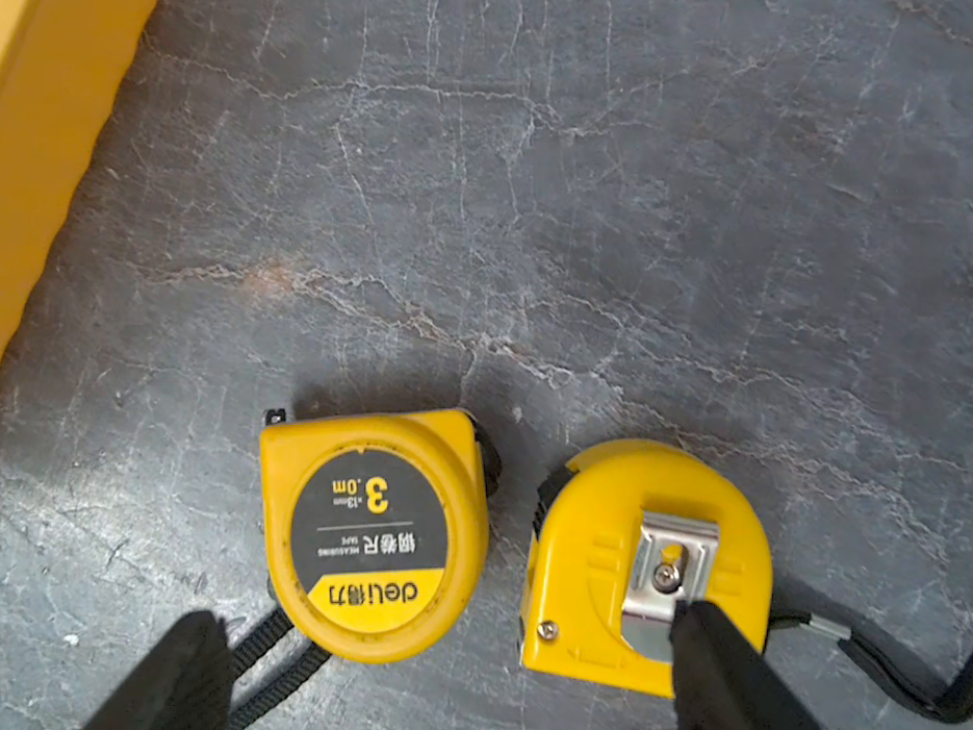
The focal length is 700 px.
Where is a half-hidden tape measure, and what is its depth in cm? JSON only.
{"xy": [649, 532], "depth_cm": 16.7}
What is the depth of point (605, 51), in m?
0.197
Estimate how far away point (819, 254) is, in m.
0.192
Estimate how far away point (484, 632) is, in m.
0.196
